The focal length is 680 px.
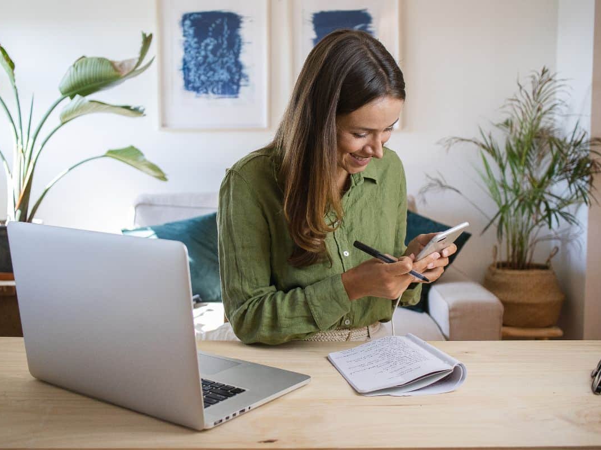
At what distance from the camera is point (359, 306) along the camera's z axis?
1564 mm

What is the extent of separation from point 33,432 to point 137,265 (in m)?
0.28

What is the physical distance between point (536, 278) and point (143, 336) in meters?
2.60

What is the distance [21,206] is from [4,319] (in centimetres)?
49

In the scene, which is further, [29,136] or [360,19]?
[360,19]

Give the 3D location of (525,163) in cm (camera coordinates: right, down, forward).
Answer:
(107, -29, 325)

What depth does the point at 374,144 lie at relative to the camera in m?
1.44

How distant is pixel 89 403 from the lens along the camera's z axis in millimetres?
1063

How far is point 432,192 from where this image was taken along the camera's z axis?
3.56 m

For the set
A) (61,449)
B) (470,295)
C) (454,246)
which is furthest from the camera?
(470,295)

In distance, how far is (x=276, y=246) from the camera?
150 centimetres

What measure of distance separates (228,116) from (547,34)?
168cm

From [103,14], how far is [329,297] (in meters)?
2.61

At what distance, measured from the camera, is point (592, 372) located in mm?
1200

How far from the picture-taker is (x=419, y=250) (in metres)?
1.47

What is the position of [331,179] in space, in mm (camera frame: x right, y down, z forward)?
(65, -96, 1433)

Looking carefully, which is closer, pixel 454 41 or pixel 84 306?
pixel 84 306

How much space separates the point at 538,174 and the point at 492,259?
499 mm

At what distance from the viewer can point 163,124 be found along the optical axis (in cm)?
348

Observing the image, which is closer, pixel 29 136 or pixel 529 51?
pixel 29 136

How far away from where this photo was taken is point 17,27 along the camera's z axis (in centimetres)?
339

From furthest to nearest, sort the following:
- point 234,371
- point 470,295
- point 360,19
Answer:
point 360,19, point 470,295, point 234,371

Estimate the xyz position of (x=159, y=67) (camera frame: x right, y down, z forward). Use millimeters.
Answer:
(-720, -802, 3446)
